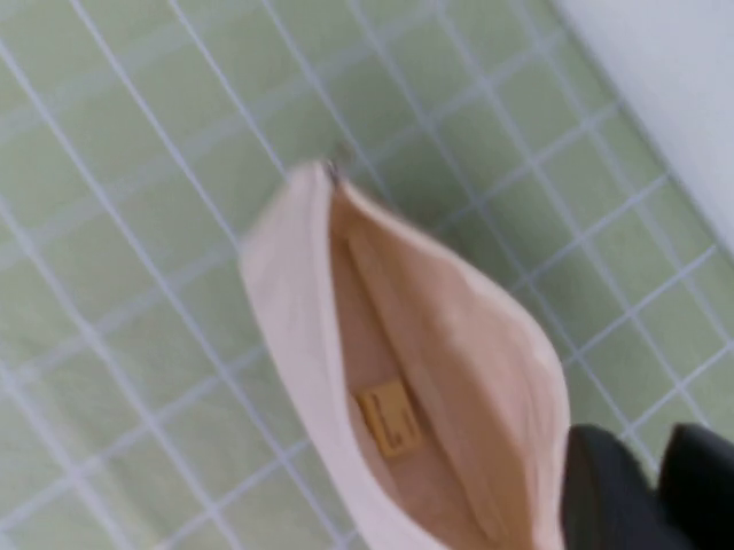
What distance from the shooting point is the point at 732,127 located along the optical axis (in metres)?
0.352

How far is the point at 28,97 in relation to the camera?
0.318 metres

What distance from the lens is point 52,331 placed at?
0.308 meters

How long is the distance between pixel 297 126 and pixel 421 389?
0.144 metres

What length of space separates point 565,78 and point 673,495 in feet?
1.052

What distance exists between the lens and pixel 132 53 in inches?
13.05

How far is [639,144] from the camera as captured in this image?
0.393 meters

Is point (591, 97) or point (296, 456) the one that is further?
point (591, 97)

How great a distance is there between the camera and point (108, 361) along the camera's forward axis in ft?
1.021

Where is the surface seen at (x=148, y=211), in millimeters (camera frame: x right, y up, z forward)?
(-98, 34, 325)

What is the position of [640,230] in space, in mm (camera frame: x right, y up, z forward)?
(156, 29, 384)

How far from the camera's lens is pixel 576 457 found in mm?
104

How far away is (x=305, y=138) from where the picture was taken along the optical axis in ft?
1.141

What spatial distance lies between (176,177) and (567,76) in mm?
221

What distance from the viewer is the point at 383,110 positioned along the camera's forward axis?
1.180 feet

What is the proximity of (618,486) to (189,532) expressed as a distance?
0.841 ft

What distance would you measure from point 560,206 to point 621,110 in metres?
0.072

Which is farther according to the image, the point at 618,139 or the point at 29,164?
the point at 618,139

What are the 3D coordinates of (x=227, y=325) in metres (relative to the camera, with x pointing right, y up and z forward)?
(-0.061, -0.020, 0.326)

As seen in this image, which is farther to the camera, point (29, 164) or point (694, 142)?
point (694, 142)

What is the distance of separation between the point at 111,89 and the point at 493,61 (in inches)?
7.83
